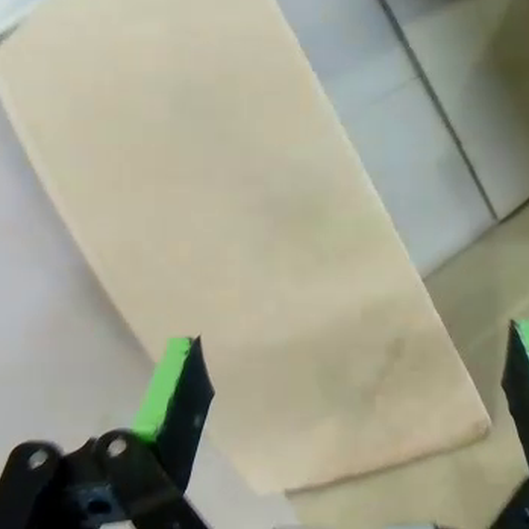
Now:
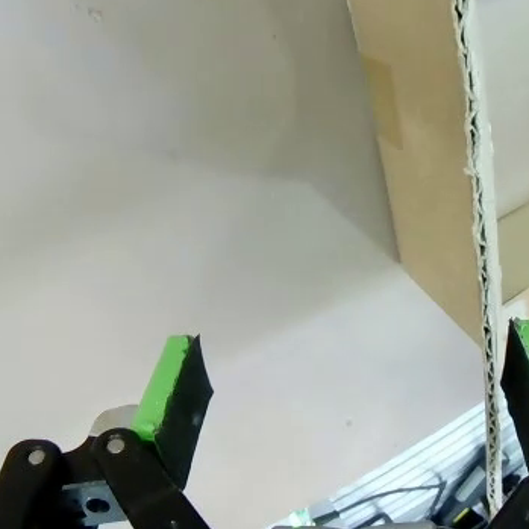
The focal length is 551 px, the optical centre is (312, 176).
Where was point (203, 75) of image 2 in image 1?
out of view
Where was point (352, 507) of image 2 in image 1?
out of view
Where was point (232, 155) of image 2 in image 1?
[32, 323]
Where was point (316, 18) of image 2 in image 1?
hidden
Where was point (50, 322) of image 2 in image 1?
out of view
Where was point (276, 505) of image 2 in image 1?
out of view
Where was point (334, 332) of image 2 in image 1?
hidden
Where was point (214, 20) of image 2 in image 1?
out of view
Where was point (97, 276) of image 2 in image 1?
out of view
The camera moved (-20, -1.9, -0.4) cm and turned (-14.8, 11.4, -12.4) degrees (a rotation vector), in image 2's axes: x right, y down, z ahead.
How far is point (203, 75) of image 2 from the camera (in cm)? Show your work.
Same point in image 1: out of view, so can't triangulate
Depth ≈ 25.6 cm
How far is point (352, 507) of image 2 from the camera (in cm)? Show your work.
Same point in image 1: out of view, so can't triangulate
Depth ≈ 66.3 cm
